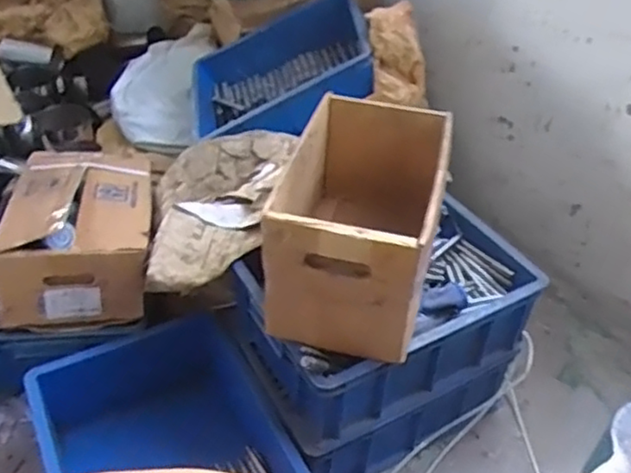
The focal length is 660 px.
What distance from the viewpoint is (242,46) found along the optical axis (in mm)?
1479

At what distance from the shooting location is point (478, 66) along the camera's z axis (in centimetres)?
138.7

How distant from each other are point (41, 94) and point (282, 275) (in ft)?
3.61

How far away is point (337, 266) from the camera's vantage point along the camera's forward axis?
29.71 inches

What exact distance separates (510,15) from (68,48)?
112.2 centimetres

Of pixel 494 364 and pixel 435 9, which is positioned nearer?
pixel 494 364

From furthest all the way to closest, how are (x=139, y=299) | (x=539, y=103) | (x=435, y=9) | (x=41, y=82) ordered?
(x=41, y=82) > (x=435, y=9) > (x=539, y=103) > (x=139, y=299)

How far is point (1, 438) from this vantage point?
1.07 m

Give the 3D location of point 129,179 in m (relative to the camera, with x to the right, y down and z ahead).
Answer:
(-0.330, -0.101, 1.172)

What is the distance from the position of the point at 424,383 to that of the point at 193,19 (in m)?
1.21

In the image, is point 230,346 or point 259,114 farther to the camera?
point 259,114

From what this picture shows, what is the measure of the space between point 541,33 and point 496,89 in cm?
17.6

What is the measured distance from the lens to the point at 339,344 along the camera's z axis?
2.763ft

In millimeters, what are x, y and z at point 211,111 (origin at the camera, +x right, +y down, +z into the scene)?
(-234, -281, 1473)

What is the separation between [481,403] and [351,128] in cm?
48.7

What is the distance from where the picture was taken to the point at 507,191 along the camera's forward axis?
143.6 cm

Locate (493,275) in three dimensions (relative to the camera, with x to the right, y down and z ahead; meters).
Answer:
(0.281, 0.062, 1.035)

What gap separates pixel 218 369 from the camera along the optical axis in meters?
1.05

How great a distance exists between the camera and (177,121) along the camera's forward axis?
1561 millimetres

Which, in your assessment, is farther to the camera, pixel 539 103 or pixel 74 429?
pixel 539 103

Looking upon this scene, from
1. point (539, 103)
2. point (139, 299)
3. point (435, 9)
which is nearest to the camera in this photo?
point (139, 299)

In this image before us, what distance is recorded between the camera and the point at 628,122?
45.27 inches

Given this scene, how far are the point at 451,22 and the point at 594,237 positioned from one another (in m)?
0.55
